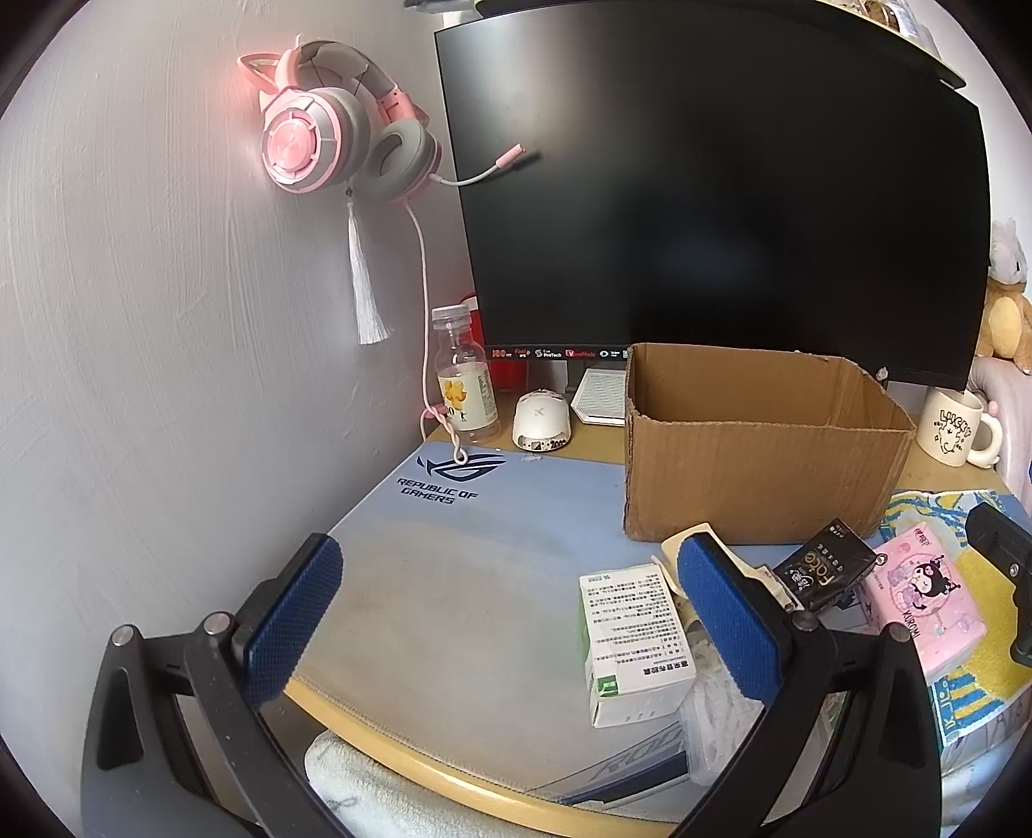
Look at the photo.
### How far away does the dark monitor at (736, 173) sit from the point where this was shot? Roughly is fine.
25 centimeters.

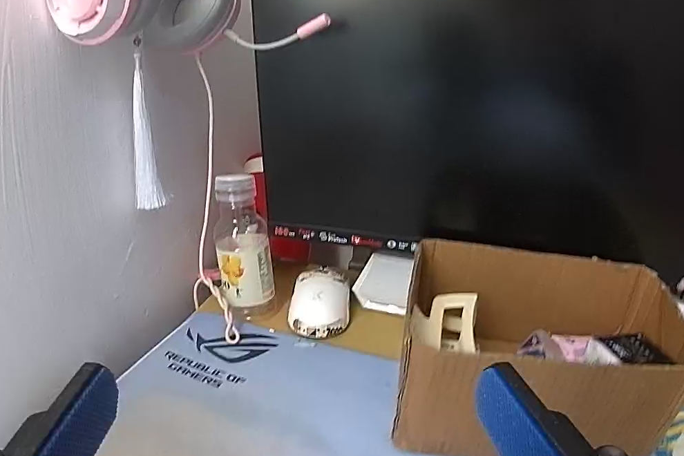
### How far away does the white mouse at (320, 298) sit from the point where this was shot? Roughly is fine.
43 centimeters.

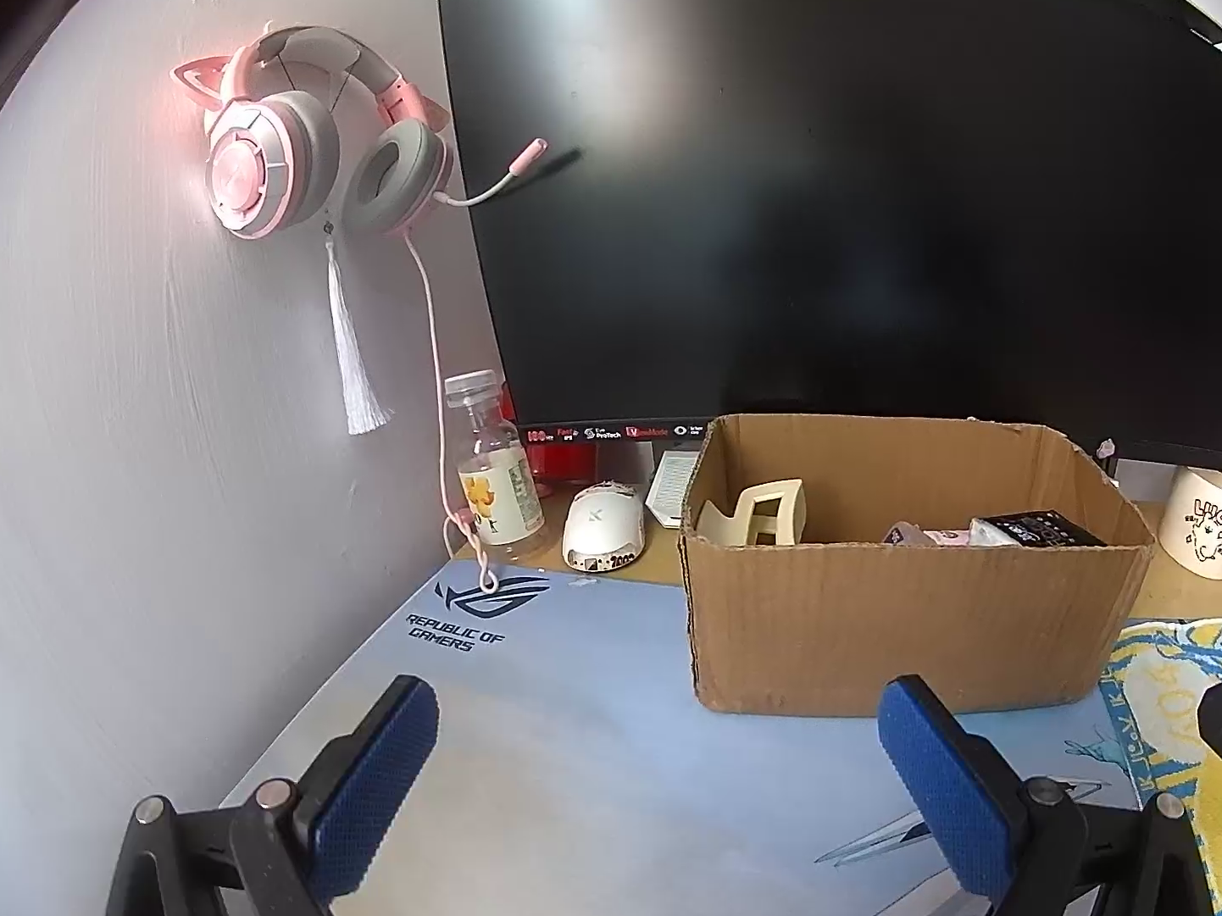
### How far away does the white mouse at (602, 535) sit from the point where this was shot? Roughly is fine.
39 centimeters.

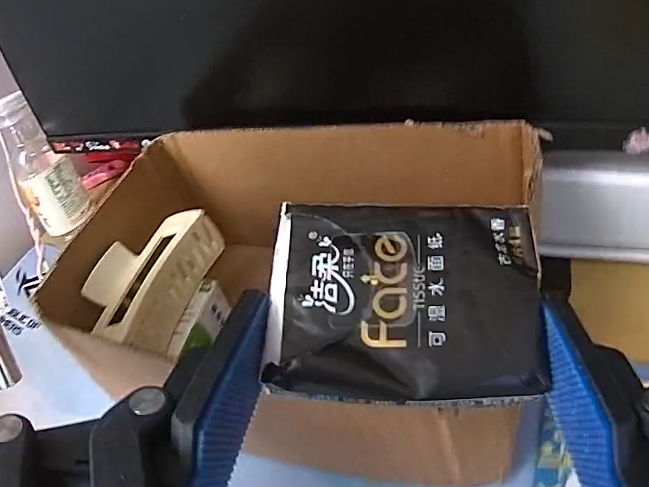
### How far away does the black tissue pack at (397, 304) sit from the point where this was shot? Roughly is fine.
11 centimeters.

